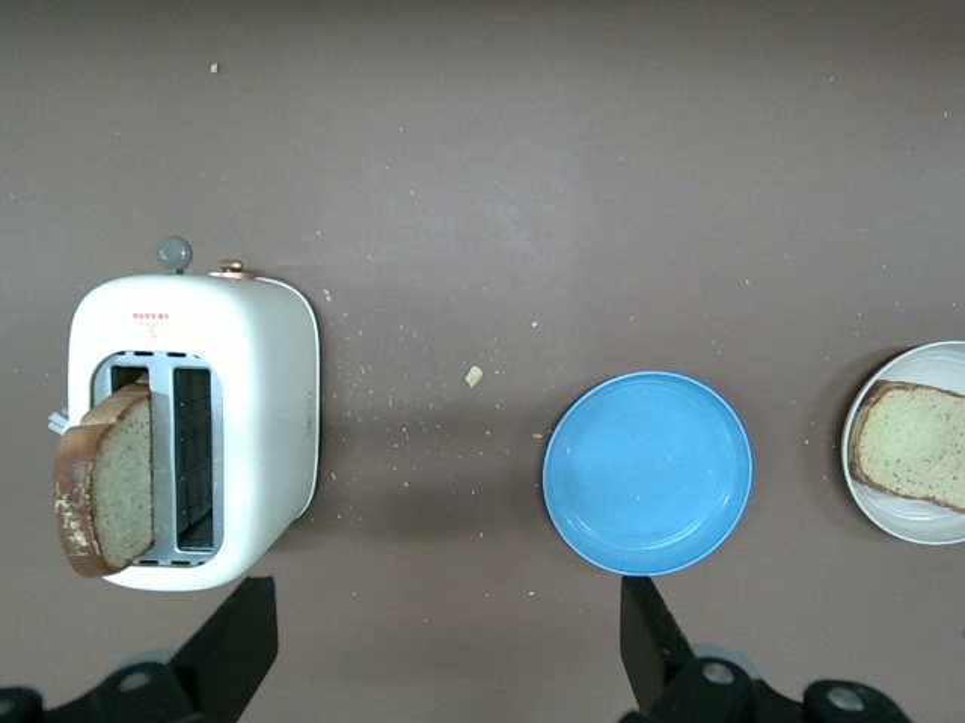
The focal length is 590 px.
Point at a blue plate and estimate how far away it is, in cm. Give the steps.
Location: (649, 455)
Opposite edges: (543, 473), (751, 473)
Span in pixels = 751 − 543 = 208 px
Physical span ≈ 19.7 cm
Distance from the camera = focal length × physical span / span in pixels = 590 × 19.7 / 208 = 55.9 cm
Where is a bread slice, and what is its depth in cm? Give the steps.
Location: (101, 470)
Opposite edges: (101, 402), (105, 574)
Span in pixels = √((105 − 101)² + (574 − 402)²) = 172 px
Physical span ≈ 10.3 cm
Distance from the camera = focal length × physical span / span in pixels = 590 × 10.3 / 172 = 35.3 cm
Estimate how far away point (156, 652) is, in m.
0.579
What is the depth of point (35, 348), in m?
0.541
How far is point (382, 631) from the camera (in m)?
0.582
